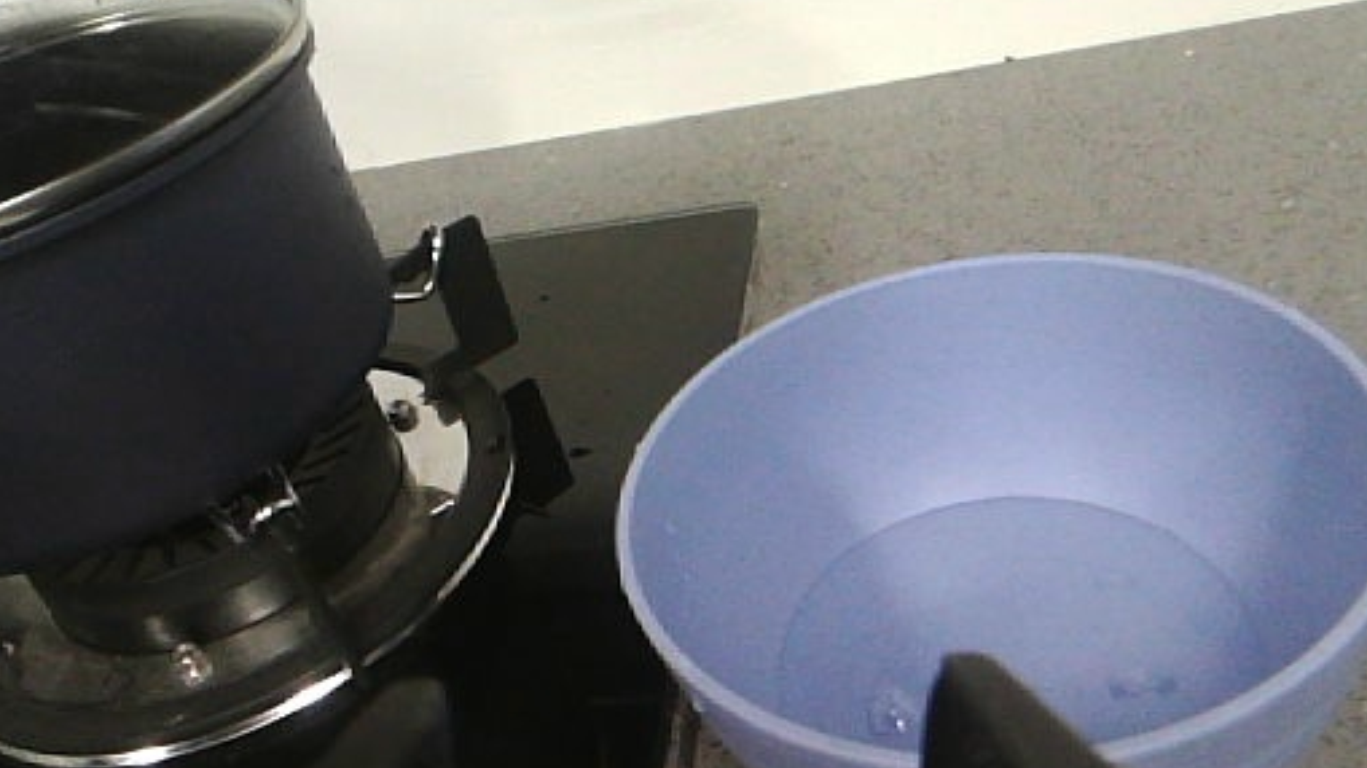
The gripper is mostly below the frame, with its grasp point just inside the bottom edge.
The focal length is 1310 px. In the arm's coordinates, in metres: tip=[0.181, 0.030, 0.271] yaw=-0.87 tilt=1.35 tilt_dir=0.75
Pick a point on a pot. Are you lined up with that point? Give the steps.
Pot: at (103, 277)
Where the gripper would land, going straight down: below the image
Offset right in the image ≈ -0.123 m
Offset up in the image ≈ 0.163 m
Image right, in the arm's axes = (cos(yaw), sin(yaw)) = (cos(-0.87), sin(-0.87)) = (0.645, -0.764)
Image up, in the arm's axes = (-sin(yaw), cos(yaw)) = (0.764, 0.645)
Move = offset right * image right + offset up * image up = -0.123 * (0.645, -0.764) + 0.163 * (0.764, 0.645) = (0.045, 0.199) m
Goal = tip + move = (0.181, 0.030) + (0.045, 0.199) = (0.226, 0.229) m
Distance to move = sqrt(0.045^2 + 0.199^2) = 0.204 m
Lined up (within 0.02 m)? 0.204 >= 0.02, so no
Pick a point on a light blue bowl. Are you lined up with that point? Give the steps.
Light blue bowl: at (1113, 473)
Where the gripper would land, going straight down: below the image
Offset right in the image ≈ 0.077 m
Offset up in the image ≈ 0.175 m
Image right, in the arm's axes = (cos(yaw), sin(yaw)) = (cos(-0.87), sin(-0.87)) = (0.645, -0.764)
Image up, in the arm's axes = (-sin(yaw), cos(yaw)) = (0.764, 0.645)
Move = offset right * image right + offset up * image up = 0.077 * (0.645, -0.764) + 0.175 * (0.764, 0.645) = (0.183, 0.054) m
Goal = tip + move = (0.181, 0.030) + (0.183, 0.054) = (0.364, 0.084) m
Distance to move = sqrt(0.183^2 + 0.054^2) = 0.191 m
Lined up (within 0.02 m)? 0.191 >= 0.02, so no
